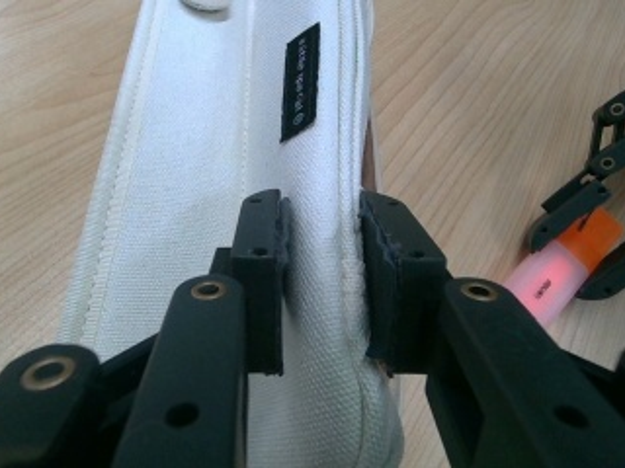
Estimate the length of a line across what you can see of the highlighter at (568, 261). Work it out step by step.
True size ≈ 2.2 cm
Opposite edges: (550, 243), (587, 280)
Apparent size = √((587 - 550)² + (280 - 243)²) = 52 px
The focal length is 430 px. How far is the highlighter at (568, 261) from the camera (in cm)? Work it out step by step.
Depth = focal length × true size / apparent size = 430 × 2.2 / 52 = 18.2 cm
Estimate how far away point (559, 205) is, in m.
0.186
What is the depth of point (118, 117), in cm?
18.1
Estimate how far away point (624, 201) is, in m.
0.240
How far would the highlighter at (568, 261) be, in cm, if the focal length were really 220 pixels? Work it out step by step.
Depth = focal length × true size / apparent size = 220 × 2.2 / 52 = 9.3 cm
